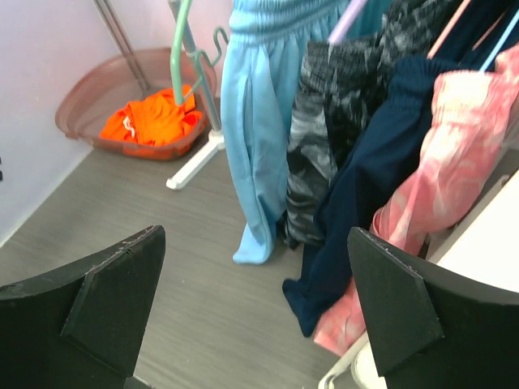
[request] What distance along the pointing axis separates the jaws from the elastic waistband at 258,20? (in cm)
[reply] 23.5 cm
